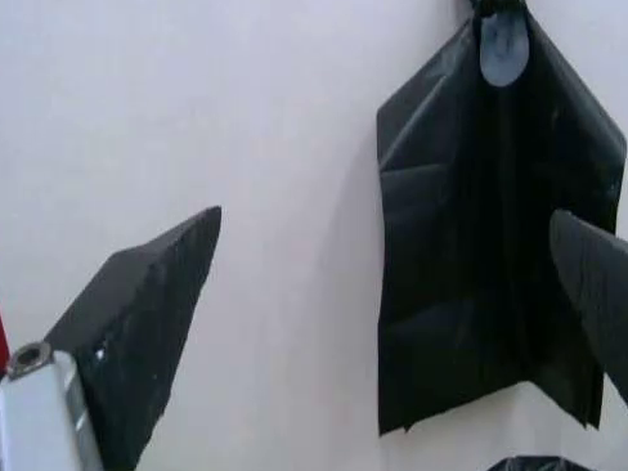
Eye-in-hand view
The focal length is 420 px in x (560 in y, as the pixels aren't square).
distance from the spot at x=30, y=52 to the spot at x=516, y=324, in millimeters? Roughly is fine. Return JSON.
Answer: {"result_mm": 614}
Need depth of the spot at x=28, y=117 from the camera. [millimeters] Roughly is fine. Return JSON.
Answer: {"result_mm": 487}
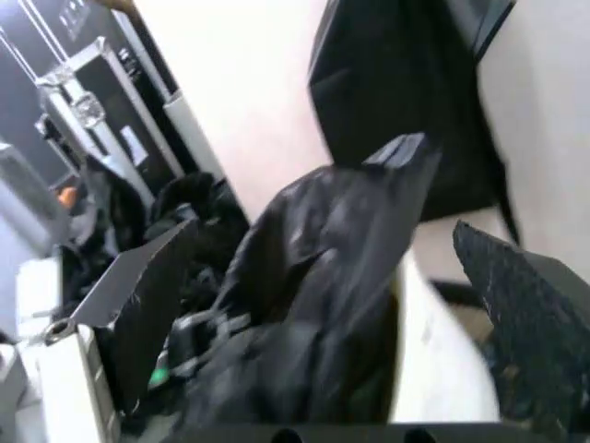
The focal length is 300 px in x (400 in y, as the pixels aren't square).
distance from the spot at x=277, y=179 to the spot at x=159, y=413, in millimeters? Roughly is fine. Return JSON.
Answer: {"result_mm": 626}
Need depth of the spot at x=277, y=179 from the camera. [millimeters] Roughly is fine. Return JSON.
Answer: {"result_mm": 764}
